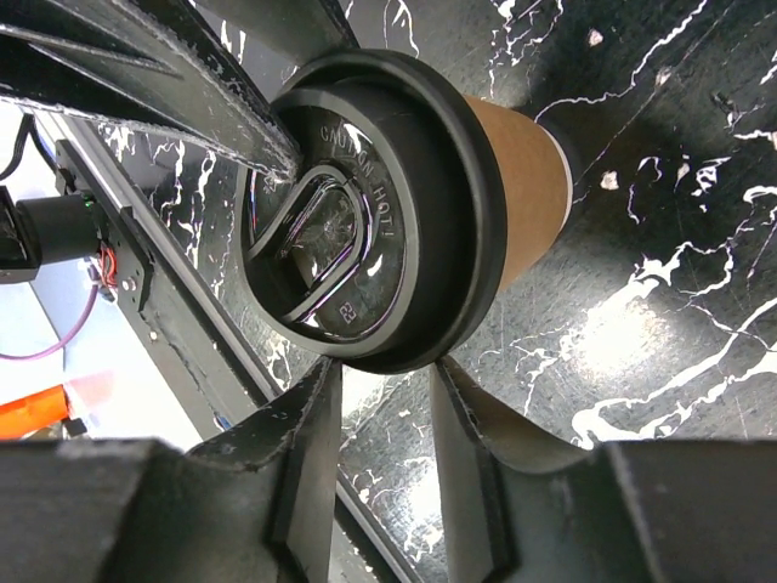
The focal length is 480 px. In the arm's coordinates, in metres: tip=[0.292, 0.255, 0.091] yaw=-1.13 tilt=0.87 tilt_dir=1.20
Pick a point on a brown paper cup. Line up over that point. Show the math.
Brown paper cup: pixel (532, 163)
Spot straight below the gripper: (508, 298)
Error right in the image ≈ 0.025 m
Error up in the image ≈ 0.059 m
Image right, in the arm's axes = (cos(yaw), sin(yaw)) = (cos(-1.13), sin(-1.13)) = (0.427, -0.904)
Image up, in the arm's axes = (-sin(yaw), cos(yaw)) = (0.904, 0.427)
Move = error right · image right + error up · image up = 0.025 · (0.427, -0.904) + 0.059 · (0.904, 0.427) = (0.064, 0.003) m
Goal = tip + move = (0.292, 0.255) + (0.064, 0.003) = (0.356, 0.258) m
Distance to move = √(0.064² + 0.003²) = 0.064 m
Lined up before moving (within 0.02 m)? 0.064 ≥ 0.02, so no
